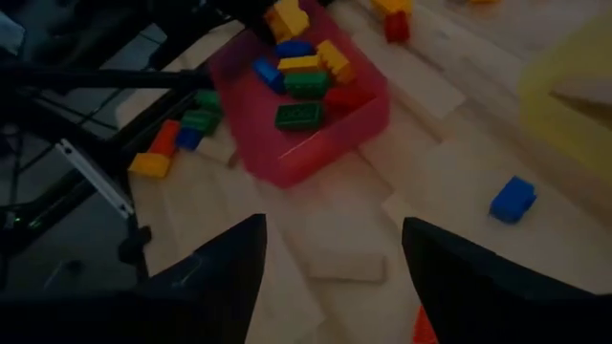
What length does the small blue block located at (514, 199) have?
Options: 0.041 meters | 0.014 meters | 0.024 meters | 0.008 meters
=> 0.041 meters
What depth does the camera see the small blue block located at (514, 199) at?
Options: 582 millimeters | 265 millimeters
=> 265 millimeters
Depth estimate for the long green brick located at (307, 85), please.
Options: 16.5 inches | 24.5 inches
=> 16.5 inches
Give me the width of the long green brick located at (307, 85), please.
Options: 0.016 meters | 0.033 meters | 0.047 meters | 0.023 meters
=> 0.033 meters
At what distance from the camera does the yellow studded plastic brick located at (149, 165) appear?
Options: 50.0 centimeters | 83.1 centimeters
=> 50.0 centimeters
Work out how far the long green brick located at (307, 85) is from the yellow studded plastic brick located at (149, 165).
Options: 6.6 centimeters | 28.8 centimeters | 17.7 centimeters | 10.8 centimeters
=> 28.8 centimeters
